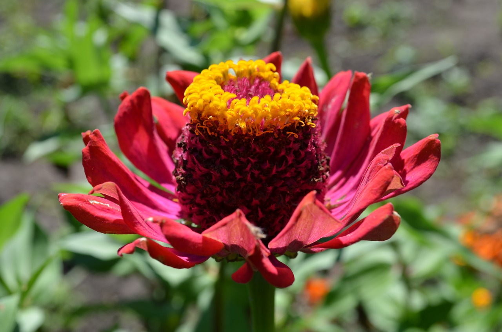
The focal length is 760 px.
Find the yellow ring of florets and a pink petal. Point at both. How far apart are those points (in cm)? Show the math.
Yellow ring of florets: pixel (245, 111), depth: about 12.7 cm
Pink petal: pixel (143, 138), depth: about 14.2 cm
Gap across the image: about 2.0 cm
Depth gap = 14.2 - 12.7 = 1.5 cm
Total distance = sqrt(gap across the image^2 + depth gap^2) = sqrt(2.0^2 + 1.5^2) = 2.5 cm
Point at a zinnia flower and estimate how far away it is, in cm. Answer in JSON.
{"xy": [252, 167], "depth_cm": 13.0}
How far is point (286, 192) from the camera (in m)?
0.13
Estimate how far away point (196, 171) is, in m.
0.13
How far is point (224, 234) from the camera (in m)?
0.11
